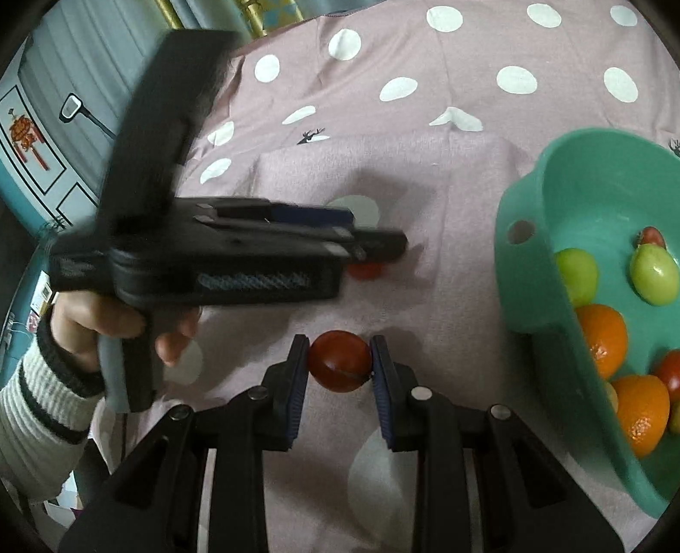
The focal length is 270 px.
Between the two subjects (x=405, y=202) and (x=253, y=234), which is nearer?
(x=253, y=234)

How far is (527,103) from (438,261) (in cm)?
31.6

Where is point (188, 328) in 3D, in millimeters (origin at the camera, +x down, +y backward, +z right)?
(26, -115, -76)

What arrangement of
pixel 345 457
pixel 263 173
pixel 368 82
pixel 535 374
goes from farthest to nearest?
pixel 368 82
pixel 263 173
pixel 345 457
pixel 535 374

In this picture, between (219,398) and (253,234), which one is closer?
(253,234)

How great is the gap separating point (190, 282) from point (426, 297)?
0.117 meters

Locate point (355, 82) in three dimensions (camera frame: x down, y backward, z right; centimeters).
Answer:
(-36.8, -40.2, 2.9)

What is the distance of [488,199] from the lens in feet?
0.464

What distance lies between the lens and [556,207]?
0.104 metres

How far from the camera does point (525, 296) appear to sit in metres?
0.063

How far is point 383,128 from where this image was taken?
296 mm

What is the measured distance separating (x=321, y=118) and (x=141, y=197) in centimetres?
40.6

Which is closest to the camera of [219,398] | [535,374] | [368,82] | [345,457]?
[535,374]

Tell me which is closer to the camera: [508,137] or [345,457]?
[345,457]

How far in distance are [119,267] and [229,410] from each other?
0.177 ft

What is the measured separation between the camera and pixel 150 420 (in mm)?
138

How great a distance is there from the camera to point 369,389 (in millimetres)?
131

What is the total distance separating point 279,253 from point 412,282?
99 mm

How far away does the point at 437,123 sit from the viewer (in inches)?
9.41

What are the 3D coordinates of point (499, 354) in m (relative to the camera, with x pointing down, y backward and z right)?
(0.031, -0.089, 0.064)

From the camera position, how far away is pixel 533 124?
209mm

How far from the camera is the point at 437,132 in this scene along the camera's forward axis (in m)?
0.202

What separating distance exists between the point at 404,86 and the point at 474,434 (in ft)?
1.508
